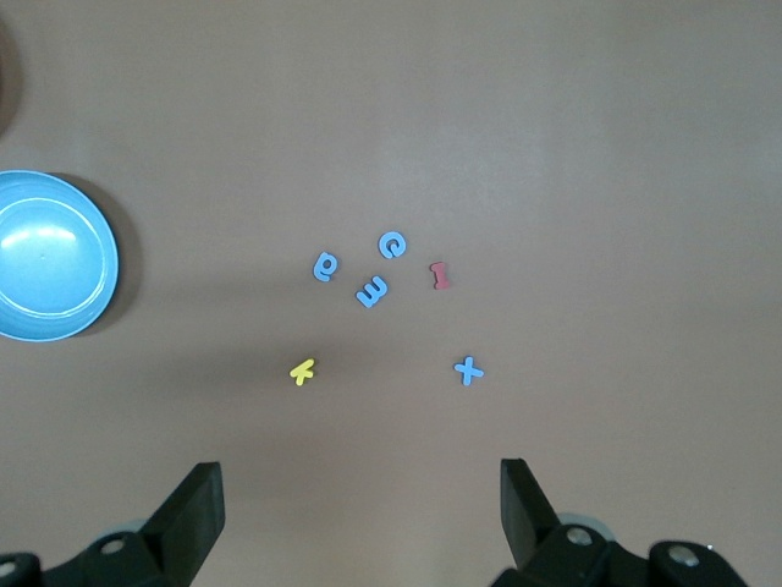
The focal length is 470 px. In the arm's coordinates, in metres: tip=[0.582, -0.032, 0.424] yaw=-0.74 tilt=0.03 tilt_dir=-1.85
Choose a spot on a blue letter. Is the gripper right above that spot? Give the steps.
Blue letter: at (375, 292)
Going straight down, the gripper lands at: (377, 296)
Gap right in the image ≈ -0.002 m
Gap up in the image ≈ 0.004 m
Image right, in the arm's axes = (cos(yaw), sin(yaw)) = (cos(-0.74), sin(-0.74)) = (0.738, -0.674)
Image up, in the arm's axes = (-sin(yaw), cos(yaw)) = (0.674, 0.738)
Move = gap right × image right + gap up × image up = -0.002 × (0.738, -0.674) + 0.004 × (0.674, 0.738) = (0.001, 0.004) m
New position = tip + move = (0.582, -0.032) + (0.001, 0.004) = (0.583, -0.028) m
Length of the move = √(0.001² + 0.004²) = 0.004 m
Lined up (within 0.02 m)? 0.004 < 0.02, so yes
